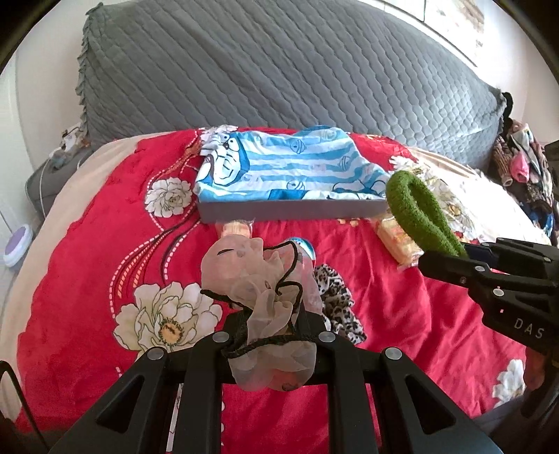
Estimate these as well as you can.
more remote of the spot at (447,265) and the spot at (225,224) - the spot at (225,224)
true distance the spot at (225,224) to the spot at (376,190) - 24.9 cm
nearest to cam (the spot at (422,190)|the spot at (338,87)) - the spot at (422,190)
measured depth of the spot at (376,190) - 33.0 cm
